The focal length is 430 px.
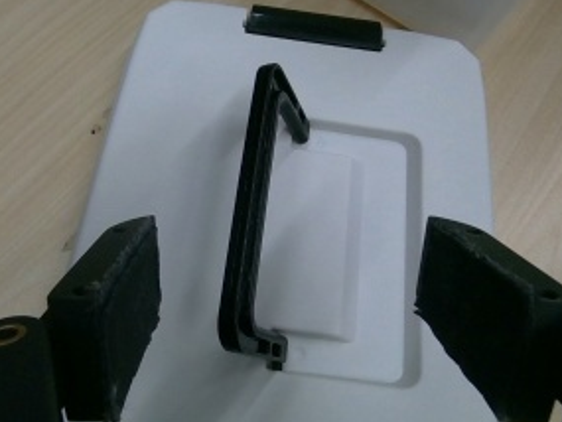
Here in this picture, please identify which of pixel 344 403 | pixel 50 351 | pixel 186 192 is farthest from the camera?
pixel 186 192

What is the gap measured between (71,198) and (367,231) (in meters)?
0.14

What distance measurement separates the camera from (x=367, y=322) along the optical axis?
17.4 centimetres

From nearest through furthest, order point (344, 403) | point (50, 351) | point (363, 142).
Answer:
1. point (50, 351)
2. point (344, 403)
3. point (363, 142)

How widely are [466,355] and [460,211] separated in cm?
11.6

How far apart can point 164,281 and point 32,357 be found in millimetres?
109

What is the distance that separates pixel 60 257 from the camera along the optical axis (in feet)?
0.63

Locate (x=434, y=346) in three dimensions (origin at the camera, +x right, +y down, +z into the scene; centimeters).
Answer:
(6.0, 5.3, 17.2)

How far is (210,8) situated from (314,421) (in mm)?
195

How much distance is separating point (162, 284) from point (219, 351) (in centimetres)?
3.5

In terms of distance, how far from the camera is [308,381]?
0.16m

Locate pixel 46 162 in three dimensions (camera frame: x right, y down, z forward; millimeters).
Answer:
(-118, -24, 207)

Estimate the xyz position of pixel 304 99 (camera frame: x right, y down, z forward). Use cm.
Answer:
(1.1, -5.2, 20.3)

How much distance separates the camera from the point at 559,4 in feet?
0.91

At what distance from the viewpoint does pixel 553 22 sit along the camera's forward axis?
273 mm

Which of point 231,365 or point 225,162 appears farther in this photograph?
point 225,162

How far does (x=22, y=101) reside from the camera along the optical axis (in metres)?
0.22

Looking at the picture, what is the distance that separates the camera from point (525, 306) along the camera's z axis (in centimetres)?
7.3

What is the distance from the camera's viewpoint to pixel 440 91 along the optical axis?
212 millimetres

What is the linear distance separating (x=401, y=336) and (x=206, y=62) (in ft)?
0.49

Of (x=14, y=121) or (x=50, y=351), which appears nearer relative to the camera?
(x=50, y=351)

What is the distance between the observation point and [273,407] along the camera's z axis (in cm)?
15.7

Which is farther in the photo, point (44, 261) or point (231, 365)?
point (44, 261)
